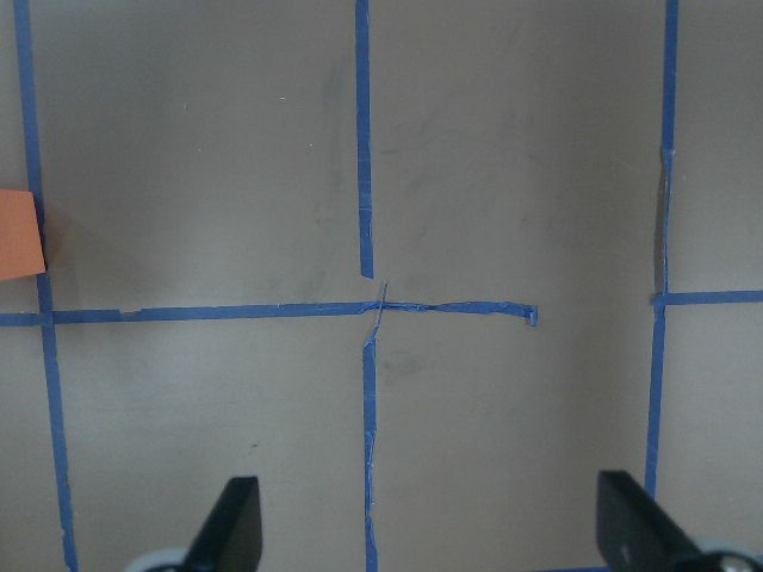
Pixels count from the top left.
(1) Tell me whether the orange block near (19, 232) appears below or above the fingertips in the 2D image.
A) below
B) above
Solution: B
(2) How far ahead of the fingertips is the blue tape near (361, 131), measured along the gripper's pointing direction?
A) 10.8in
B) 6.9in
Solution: A
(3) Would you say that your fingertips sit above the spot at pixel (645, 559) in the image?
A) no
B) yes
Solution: B
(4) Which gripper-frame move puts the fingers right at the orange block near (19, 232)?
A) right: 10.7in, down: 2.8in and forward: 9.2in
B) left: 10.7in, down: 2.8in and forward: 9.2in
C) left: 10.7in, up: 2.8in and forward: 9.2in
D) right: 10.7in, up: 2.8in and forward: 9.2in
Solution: C
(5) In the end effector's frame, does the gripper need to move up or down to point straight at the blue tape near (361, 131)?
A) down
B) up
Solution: B
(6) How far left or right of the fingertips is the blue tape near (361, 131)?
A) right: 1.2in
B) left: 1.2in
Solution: B
